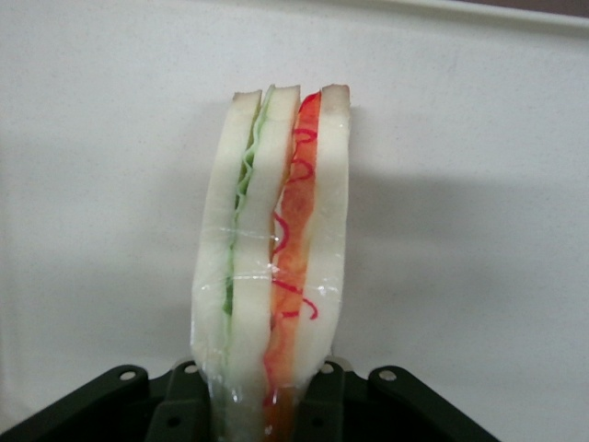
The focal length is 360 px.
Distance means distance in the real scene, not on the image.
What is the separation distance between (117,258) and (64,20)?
114 millimetres

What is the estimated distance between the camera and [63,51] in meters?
0.16

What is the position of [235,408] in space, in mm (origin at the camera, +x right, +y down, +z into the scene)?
(-18, 52, 101)

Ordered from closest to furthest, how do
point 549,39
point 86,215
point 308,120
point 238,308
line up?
point 238,308
point 308,120
point 549,39
point 86,215

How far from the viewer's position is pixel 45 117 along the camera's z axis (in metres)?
0.17

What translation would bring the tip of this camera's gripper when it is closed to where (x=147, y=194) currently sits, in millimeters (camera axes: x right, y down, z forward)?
(-64, -68, 17)

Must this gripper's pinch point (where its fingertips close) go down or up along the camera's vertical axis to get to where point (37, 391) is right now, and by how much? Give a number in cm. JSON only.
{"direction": "down", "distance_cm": 4.6}

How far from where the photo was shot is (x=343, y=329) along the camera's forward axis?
0.655 ft

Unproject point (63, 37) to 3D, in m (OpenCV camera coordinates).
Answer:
(-0.106, -0.086, 0.162)

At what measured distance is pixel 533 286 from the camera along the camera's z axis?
191 mm

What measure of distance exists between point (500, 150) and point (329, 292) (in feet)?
0.40

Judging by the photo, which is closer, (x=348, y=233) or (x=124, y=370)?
(x=124, y=370)

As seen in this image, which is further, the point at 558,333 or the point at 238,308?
the point at 558,333

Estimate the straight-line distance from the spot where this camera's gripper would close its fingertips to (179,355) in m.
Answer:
0.07

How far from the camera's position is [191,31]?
0.16 meters

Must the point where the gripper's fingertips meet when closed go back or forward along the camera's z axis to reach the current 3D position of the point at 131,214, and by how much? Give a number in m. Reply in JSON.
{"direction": "forward", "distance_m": 0.020}

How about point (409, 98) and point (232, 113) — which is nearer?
point (232, 113)

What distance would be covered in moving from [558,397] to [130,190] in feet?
0.88

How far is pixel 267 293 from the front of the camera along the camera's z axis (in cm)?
10.6

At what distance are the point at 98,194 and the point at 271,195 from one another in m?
0.12

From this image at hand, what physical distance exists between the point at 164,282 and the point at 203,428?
114 mm

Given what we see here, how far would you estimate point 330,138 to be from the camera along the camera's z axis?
0.393 feet

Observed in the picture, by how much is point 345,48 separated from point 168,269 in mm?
141

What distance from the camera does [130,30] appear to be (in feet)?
0.53

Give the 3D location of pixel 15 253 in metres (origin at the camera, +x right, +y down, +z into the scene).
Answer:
(-0.151, 0.015, 0.190)

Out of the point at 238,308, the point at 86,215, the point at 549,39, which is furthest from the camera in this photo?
the point at 86,215

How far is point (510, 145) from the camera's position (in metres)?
0.17
